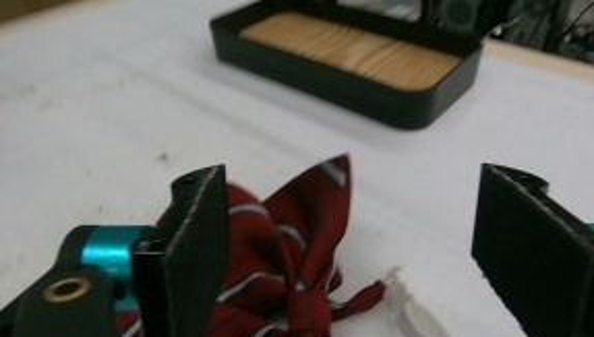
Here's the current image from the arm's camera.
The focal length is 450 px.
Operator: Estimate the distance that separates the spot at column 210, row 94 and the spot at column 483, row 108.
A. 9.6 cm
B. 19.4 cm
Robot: B
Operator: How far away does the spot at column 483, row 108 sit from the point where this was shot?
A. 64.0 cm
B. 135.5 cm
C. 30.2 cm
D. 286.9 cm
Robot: C
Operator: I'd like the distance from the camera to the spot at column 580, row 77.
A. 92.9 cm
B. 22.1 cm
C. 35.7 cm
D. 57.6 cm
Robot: C
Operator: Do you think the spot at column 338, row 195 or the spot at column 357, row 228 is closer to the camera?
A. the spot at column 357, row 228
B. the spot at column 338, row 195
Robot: B
